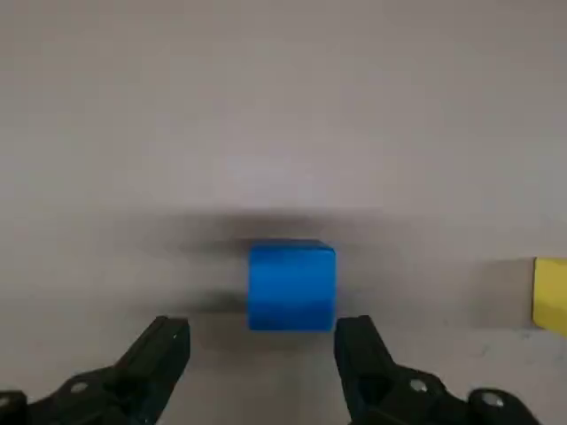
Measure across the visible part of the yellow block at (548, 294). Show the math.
Real size ≈ 5.0 cm
Edges: (548, 258), (548, 329)
Size in the image = 329 − 258 = 71 px
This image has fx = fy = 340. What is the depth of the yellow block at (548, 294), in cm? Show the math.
Distance from the camera = focal length × real size ÷ size in the image = 340 × 5.0 ÷ 71 = 23.9 cm
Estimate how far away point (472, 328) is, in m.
0.252
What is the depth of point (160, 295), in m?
0.238
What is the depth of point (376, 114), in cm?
24.2
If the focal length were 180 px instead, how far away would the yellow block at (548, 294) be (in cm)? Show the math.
Distance from the camera = focal length × real size ÷ size in the image = 180 × 5.0 ÷ 71 = 12.7 cm
